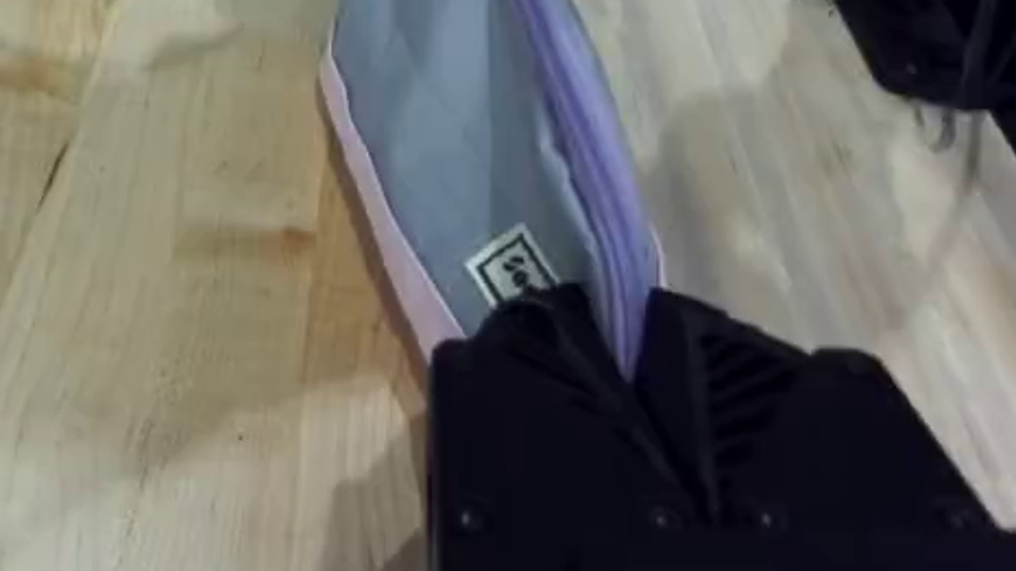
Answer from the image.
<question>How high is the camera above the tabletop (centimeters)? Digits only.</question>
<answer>22.2</answer>
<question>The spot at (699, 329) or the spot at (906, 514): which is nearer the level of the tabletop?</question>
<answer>spot at (699, 329)</answer>
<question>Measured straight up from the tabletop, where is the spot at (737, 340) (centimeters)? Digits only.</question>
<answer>11.7</answer>
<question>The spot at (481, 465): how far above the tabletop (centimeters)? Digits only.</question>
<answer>12.2</answer>
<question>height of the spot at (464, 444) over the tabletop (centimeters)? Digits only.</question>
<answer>12.1</answer>
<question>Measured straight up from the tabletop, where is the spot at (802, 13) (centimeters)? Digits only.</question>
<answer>0.0</answer>
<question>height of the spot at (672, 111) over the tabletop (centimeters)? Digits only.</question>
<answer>0.0</answer>
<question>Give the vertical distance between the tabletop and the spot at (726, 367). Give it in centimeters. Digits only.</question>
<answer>11.8</answer>
